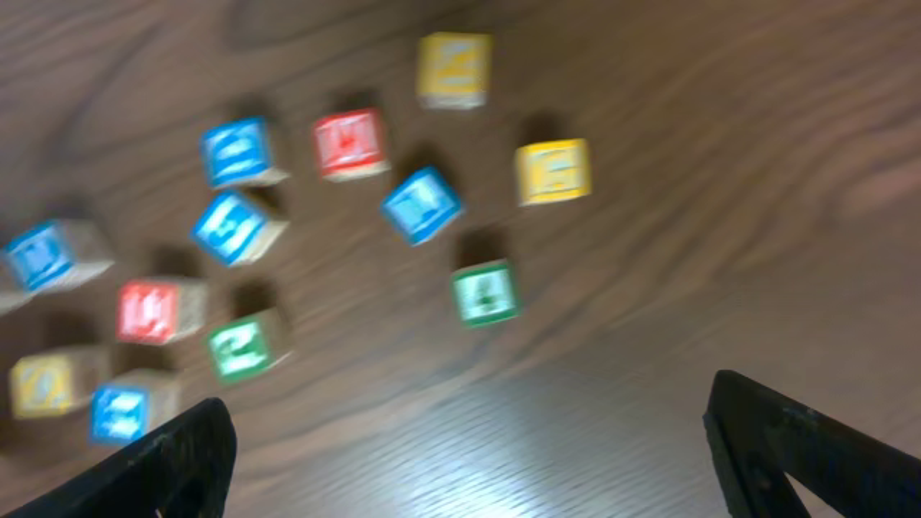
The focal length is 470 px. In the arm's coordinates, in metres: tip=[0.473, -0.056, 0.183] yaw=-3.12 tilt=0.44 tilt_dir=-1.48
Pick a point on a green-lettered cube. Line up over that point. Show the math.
Green-lettered cube: at (484, 287)
Spot straight below the gripper: (466, 325)
Offset right in the image ~ 0.009 m
Offset up in the image ~ 0.021 m
Image right, in the arm's axes = (cos(yaw), sin(yaw)) = (cos(-3.12), sin(-3.12)) = (-1.000, -0.022)
Image up, in the arm's axes = (-sin(yaw), cos(yaw)) = (0.022, -1.000)
Move = offset right * image right + offset up * image up = 0.009 * (-1.000, -0.022) + 0.021 * (0.022, -1.000) = (-0.009, -0.021) m
Goal = tip + move = (0.473, -0.056) + (-0.009, -0.021) = (0.464, -0.077) m
Distance to move = sqrt((-0.009)**2 + (-0.021)**2) = 0.023 m
Lined up before the move (within 0.02 m)? 0.023 >= 0.02, so no
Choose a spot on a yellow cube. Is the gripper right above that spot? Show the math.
Yellow cube: at (554, 179)
Spot straight below the gripper: (466, 325)
Offset right in the image ~ 0.047 m
Offset up in the image ~ 0.079 m
Image right, in the arm's axes = (cos(yaw), sin(yaw)) = (cos(-3.12), sin(-3.12)) = (-1.000, -0.022)
Image up, in the arm's axes = (-sin(yaw), cos(yaw)) = (0.022, -1.000)
Move = offset right * image right + offset up * image up = 0.047 * (-1.000, -0.022) + 0.079 * (0.022, -1.000) = (-0.045, -0.080) m
Goal = tip + move = (0.473, -0.056) + (-0.045, -0.080) = (0.428, -0.136) m
Distance to move = sqrt((-0.045)**2 + (-0.080)**2) = 0.092 m
Lined up (within 0.02 m)? 0.092 >= 0.02, so no
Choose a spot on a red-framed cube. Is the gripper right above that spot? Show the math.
Red-framed cube: at (347, 131)
Spot straight below the gripper: (466, 325)
Offset right in the image ~ -0.065 m
Offset up in the image ~ 0.104 m
Image right, in the arm's axes = (cos(yaw), sin(yaw)) = (cos(-3.12), sin(-3.12)) = (-1.000, -0.022)
Image up, in the arm's axes = (-sin(yaw), cos(yaw)) = (0.022, -1.000)
Move = offset right * image right + offset up * image up = -0.065 * (-1.000, -0.022) + 0.104 * (0.022, -1.000) = (0.067, -0.103) m
Goal = tip + move = (0.473, -0.056) + (0.067, -0.103) = (0.540, -0.159) m
Distance to move = sqrt(0.067**2 + (-0.103)**2) = 0.123 m
Lined up (within 0.02 m)? 0.123 >= 0.02, so no
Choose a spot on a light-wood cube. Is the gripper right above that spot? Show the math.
Light-wood cube: at (55, 376)
Spot straight below the gripper: (466, 325)
Offset right in the image ~ -0.234 m
Offset up in the image ~ -0.032 m
Image right, in the arm's axes = (cos(yaw), sin(yaw)) = (cos(-3.12), sin(-3.12)) = (-1.000, -0.022)
Image up, in the arm's axes = (-sin(yaw), cos(yaw)) = (0.022, -1.000)
Move = offset right * image right + offset up * image up = -0.234 * (-1.000, -0.022) + (-0.032) * (0.022, -1.000) = (0.233, 0.037) m
Goal = tip + move = (0.473, -0.056) + (0.233, 0.037) = (0.706, -0.019) m
Distance to move = sqrt(0.233**2 + 0.037**2) = 0.236 m
Lined up (within 0.02 m)? 0.236 >= 0.02, so no
